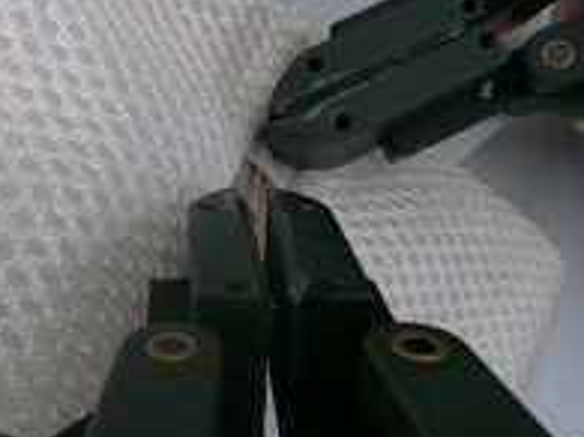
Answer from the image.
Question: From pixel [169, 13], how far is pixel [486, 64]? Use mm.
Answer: That's roughly 60 millimetres.

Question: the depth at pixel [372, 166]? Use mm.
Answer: I'd say 151 millimetres.

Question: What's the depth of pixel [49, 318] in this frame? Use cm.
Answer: I'd estimate 9.6 centimetres.

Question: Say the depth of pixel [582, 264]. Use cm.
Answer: It's about 21.6 centimetres away.

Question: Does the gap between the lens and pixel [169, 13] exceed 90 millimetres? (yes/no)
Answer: Yes.

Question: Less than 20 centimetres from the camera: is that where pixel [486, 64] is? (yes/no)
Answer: Yes.

